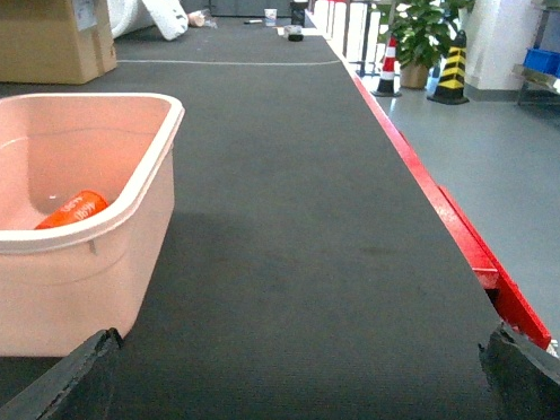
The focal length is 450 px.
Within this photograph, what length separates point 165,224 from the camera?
0.527m

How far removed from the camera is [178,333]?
1.343 ft

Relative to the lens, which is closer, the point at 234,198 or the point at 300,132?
the point at 234,198

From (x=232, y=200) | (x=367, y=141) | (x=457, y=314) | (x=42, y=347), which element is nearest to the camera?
(x=42, y=347)

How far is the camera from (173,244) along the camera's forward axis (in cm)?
54.2

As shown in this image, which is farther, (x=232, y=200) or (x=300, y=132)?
(x=300, y=132)

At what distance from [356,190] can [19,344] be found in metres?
0.498

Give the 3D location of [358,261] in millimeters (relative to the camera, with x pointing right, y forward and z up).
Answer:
(90, 525, -60)

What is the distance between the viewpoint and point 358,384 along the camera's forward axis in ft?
1.251

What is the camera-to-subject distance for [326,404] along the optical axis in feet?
1.227

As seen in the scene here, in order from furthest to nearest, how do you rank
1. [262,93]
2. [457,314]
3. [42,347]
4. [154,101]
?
1. [262,93]
2. [154,101]
3. [457,314]
4. [42,347]

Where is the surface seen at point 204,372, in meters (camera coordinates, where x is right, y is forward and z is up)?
(-0.065, 0.382, -0.141)

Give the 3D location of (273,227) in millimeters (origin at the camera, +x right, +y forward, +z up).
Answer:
(-9, 590, -23)

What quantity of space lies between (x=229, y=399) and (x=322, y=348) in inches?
3.67

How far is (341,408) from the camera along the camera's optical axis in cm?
37.5

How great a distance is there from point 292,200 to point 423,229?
0.187 meters

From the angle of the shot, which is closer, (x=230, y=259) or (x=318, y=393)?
(x=318, y=393)

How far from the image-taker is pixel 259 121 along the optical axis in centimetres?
99.4

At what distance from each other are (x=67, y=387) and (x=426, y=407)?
0.368 m

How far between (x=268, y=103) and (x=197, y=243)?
653mm

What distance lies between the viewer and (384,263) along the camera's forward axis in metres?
0.522

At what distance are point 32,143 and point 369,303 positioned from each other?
44.7 centimetres

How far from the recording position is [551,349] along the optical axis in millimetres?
420
